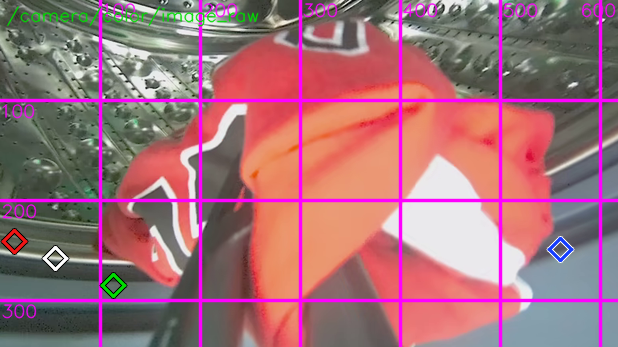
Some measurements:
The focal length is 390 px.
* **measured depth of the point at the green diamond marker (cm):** 18.5
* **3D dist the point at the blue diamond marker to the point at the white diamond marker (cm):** 22.2
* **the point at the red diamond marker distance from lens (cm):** 16.2
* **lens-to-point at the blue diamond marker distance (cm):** 18.0
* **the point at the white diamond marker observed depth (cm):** 17.3
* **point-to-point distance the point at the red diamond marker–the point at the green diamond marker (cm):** 4.7
